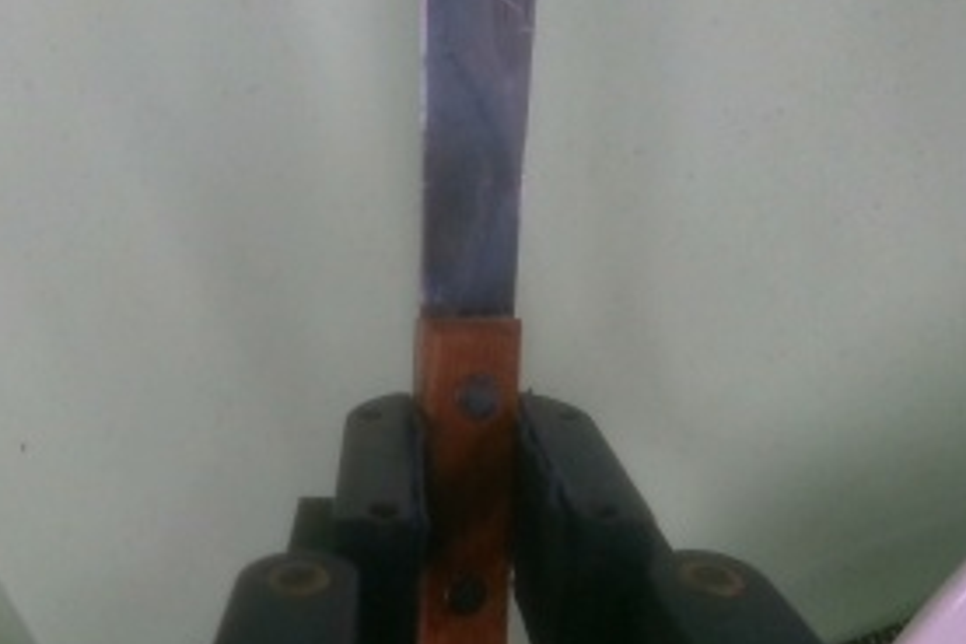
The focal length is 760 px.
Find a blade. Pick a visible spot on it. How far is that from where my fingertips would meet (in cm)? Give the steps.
Where the fingertips would meet: pixel (454, 446), depth ≈ 11.2 cm
Blade: pixel (460, 285), depth ≈ 8.5 cm
Ahead = object depth - fingertip depth = 8.5 - 11.2 = -2.7 cm
Right of the fingertips ≈ -0.1 cm
Down from the fingertips ≈ -2.0 cm
Total distance = sqrt(ahead^2 + right^2 + down^2) = sqrt((-2.7)^2 + (-0.1)^2 + (-2.0)^2) = 3.4 cm
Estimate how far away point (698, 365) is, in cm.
13.4
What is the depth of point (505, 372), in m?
0.086
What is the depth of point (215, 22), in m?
0.133
